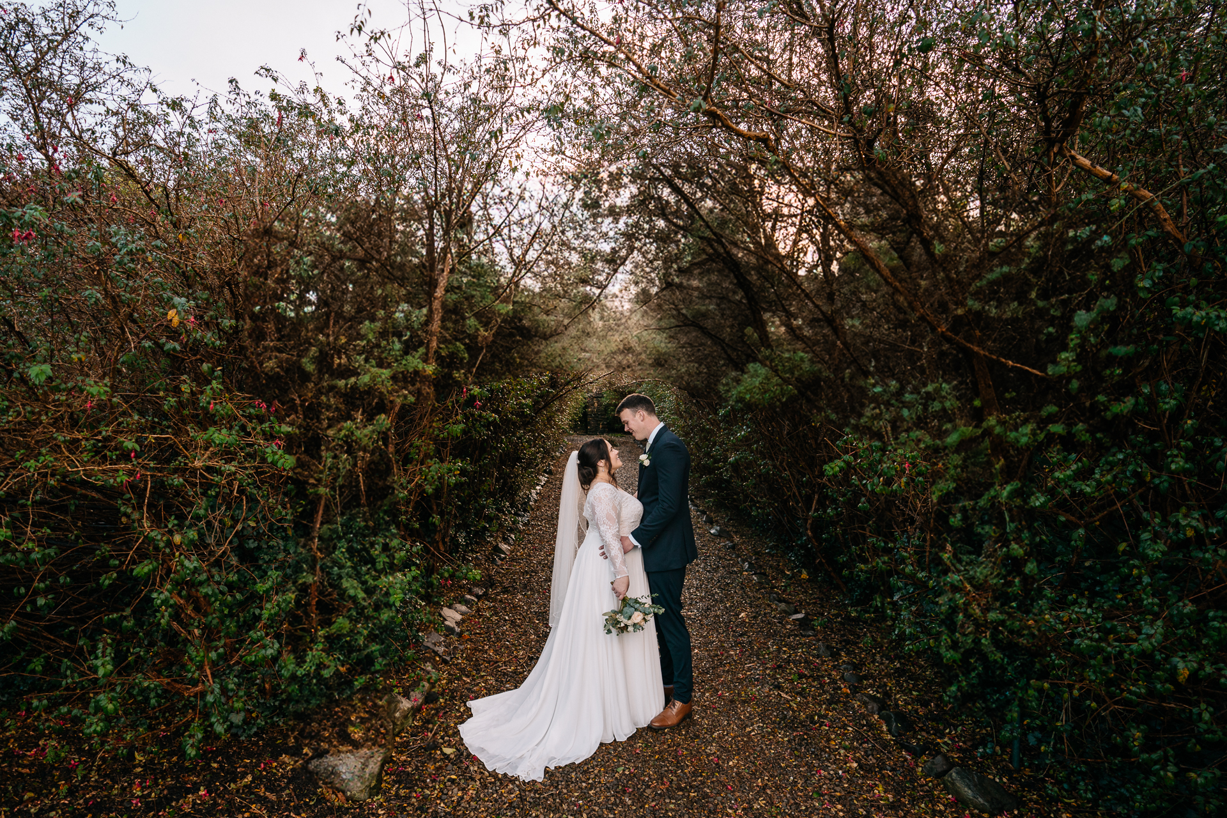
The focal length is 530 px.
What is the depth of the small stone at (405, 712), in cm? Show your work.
Edge pixels: (395, 693), (395, 734)
Real size ~ 27.4 cm
Apparent size = 734 - 693 = 41 px
Distance = focal length * real size / apparent size = 530 * 27.4 / 41 = 354.2 cm
